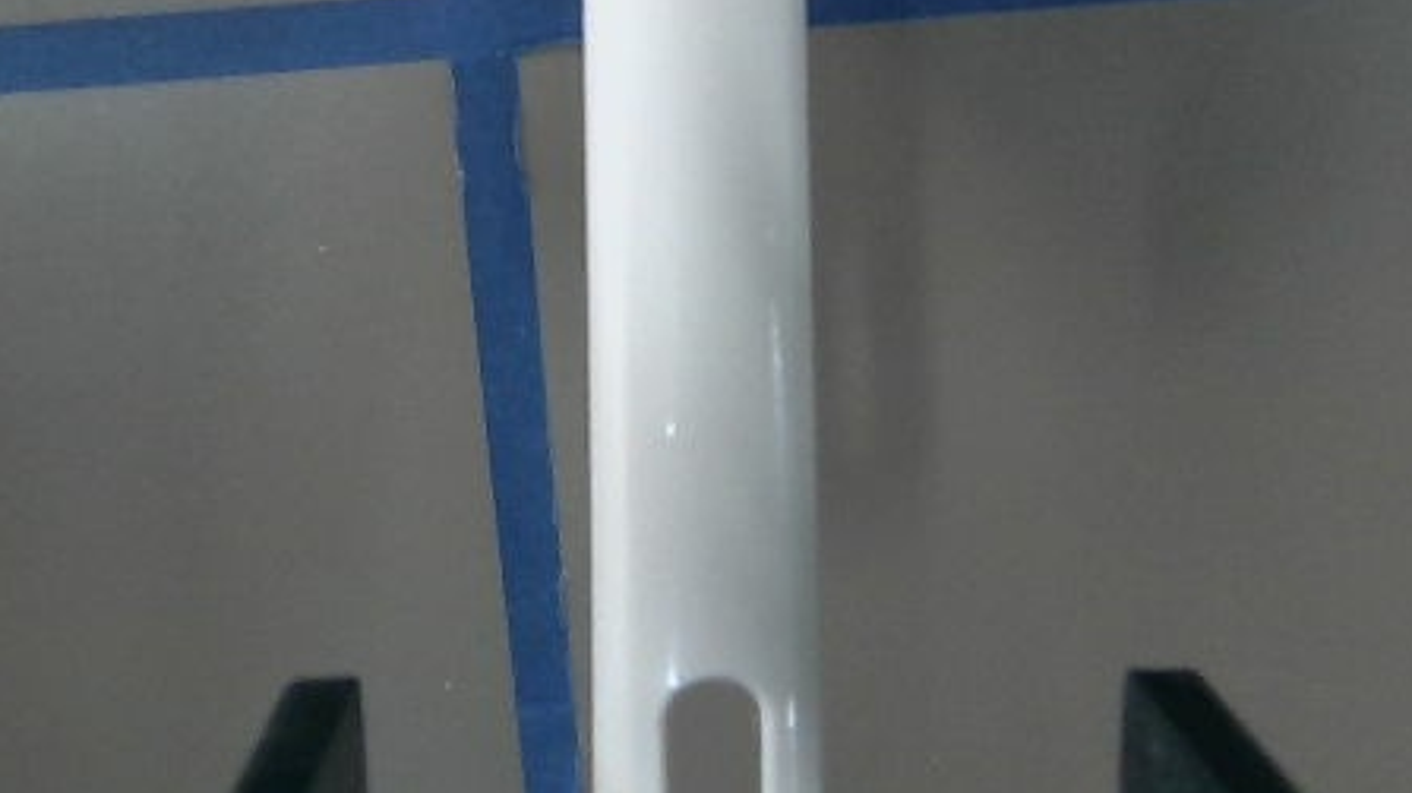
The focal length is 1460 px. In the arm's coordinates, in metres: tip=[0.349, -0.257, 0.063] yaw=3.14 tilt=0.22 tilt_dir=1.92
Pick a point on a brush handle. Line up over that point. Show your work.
Brush handle: pixel (702, 390)
Where the gripper would land: (740, 734)
Gap right in the picture ≈ -0.004 m
Gap up in the picture ≈ 0.042 m
Picture right, in the arm's axes = (cos(yaw), sin(yaw)) = (cos(3.14), sin(3.14)) = (-1.000, 0.002)
Picture up, in the arm's axes = (-sin(yaw), cos(yaw)) = (-0.002, -1.000)
Move = gap right × picture right + gap up × picture up = -0.004 × (-1.000, 0.002) + 0.042 × (-0.002, -1.000) = (0.004, -0.042) m
Goal = tip + move = (0.349, -0.257) + (0.004, -0.042) = (0.353, -0.299) m
Distance to move = √(0.004² + (-0.042)²) = 0.042 m
Lined up already (within 0.02 m)? 0.042 ≥ 0.02, so no
